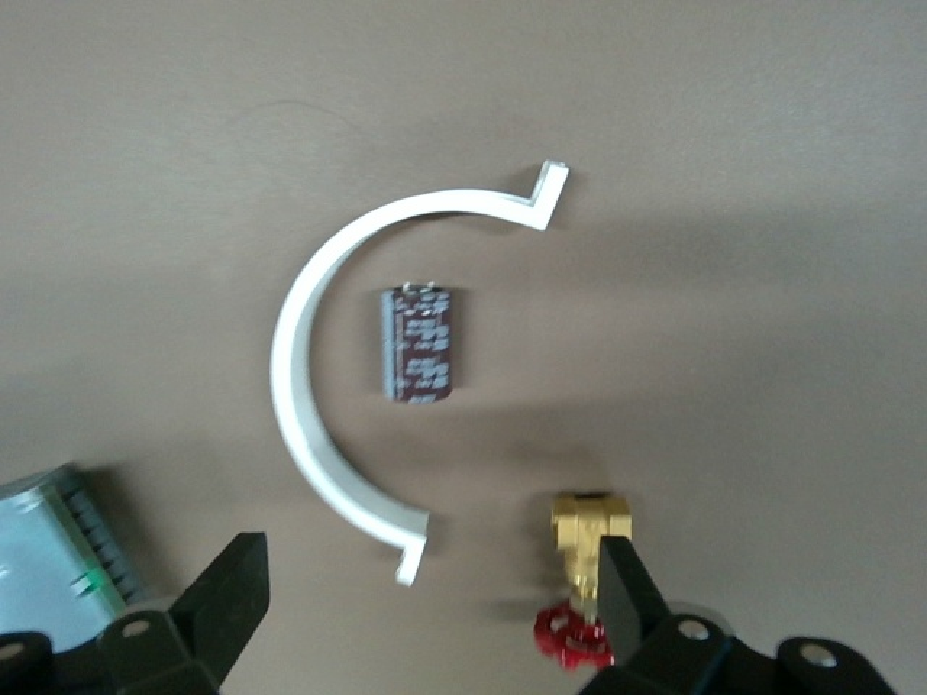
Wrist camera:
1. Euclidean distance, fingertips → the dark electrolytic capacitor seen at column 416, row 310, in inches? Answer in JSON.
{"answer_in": 4}
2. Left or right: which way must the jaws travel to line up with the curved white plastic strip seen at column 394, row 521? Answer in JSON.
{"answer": "left"}
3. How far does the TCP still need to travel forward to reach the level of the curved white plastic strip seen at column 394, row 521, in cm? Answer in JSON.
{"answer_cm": 10}
